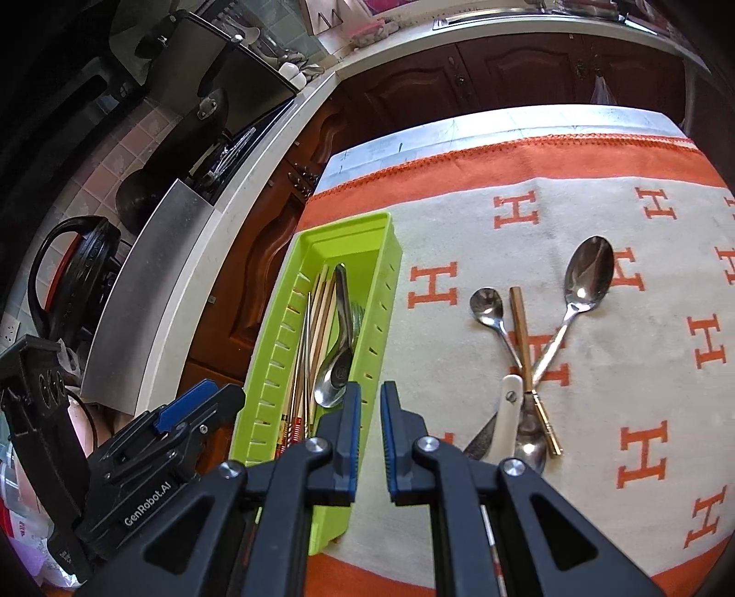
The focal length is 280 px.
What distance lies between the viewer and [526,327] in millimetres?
184

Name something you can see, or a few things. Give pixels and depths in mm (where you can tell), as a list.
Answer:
- white ceramic spoon (508, 413): 151 mm
- cloth (597, 193)
- large metal spoon (333, 381): 249 mm
- lime-green utensil tray (349, 239): 296 mm
- gold-handled utensil (524, 331): 183 mm
- small spoon (489, 306): 205 mm

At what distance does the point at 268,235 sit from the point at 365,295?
10.96 inches

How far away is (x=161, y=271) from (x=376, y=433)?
361 mm

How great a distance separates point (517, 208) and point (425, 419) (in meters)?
0.214

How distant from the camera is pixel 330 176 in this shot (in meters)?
0.442

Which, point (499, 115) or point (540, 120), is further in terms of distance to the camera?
point (499, 115)

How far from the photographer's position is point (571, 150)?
22.6 cm

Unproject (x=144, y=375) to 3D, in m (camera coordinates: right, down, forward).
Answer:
(-0.309, 0.082, 0.290)

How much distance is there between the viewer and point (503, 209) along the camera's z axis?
0.243 metres

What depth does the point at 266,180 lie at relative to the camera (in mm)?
417

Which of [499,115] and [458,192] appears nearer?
[458,192]

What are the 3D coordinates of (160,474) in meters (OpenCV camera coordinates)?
(-0.090, 0.068, 0.081)

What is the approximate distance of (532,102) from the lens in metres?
0.511

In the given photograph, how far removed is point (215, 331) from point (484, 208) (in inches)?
15.13

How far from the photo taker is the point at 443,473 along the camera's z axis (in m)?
0.066

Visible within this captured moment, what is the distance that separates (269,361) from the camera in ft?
0.871

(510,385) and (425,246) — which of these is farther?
(425,246)
